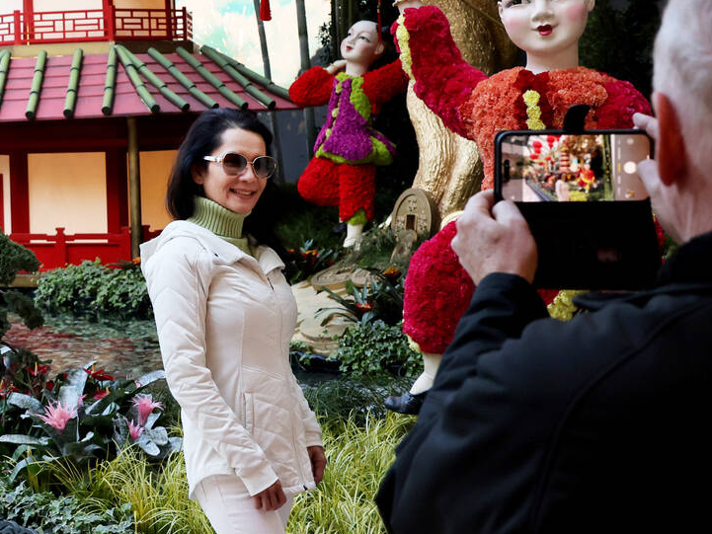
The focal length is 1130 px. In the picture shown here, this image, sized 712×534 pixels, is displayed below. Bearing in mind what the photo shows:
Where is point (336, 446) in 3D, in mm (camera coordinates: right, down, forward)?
(-77, 705, 4442)

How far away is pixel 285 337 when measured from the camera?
276 cm

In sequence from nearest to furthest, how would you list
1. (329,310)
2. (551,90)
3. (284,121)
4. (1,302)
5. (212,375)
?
(212,375), (551,90), (1,302), (329,310), (284,121)

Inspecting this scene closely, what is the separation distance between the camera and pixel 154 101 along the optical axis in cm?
1010

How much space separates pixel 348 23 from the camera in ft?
36.7

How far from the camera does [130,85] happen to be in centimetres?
1045

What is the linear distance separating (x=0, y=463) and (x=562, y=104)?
251 cm

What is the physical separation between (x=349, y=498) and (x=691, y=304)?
2948 mm

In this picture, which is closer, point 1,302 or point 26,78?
point 1,302

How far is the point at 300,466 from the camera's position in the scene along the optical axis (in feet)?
8.85

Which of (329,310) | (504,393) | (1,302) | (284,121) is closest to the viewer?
(504,393)

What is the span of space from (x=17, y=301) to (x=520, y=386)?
13.4 feet

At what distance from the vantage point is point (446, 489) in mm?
1080

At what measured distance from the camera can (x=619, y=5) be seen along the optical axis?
30.7ft

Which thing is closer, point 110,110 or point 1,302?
point 1,302

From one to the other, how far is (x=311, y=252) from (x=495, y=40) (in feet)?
7.87

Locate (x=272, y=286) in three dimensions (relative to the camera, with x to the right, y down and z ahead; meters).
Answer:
(-0.21, 0.05, 2.80)

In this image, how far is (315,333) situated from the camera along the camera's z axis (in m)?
7.75

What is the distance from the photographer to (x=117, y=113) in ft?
33.1

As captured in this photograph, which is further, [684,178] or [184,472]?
[184,472]

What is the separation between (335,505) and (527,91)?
5.24ft

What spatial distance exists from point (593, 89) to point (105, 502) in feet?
7.38

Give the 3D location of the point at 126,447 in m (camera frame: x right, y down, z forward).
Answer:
(-0.89, 0.70, 4.39)
